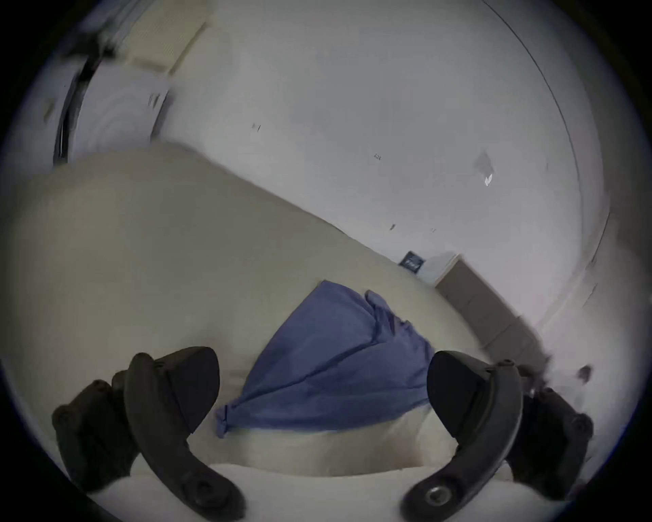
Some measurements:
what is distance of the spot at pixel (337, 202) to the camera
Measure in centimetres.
103.9 centimetres
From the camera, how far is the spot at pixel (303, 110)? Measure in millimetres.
788 millimetres
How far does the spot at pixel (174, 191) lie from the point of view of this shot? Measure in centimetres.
47.3 centimetres
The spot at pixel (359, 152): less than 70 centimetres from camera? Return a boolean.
false
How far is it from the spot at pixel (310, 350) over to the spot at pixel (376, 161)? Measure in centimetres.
98.7 centimetres
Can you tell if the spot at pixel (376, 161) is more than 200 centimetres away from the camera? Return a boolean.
false
